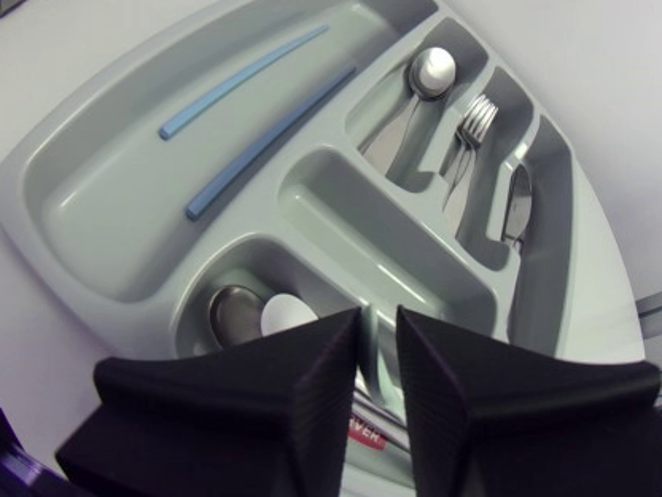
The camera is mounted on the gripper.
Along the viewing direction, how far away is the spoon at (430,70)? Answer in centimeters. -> 27.3 centimeters.
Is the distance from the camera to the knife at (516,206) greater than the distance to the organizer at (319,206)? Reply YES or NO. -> YES.
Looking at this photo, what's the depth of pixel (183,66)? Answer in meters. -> 0.155 meters.
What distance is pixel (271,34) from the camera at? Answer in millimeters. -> 215 millimeters.
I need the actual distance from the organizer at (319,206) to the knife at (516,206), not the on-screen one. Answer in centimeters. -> 20.0 centimeters.
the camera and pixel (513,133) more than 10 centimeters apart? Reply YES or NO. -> YES.
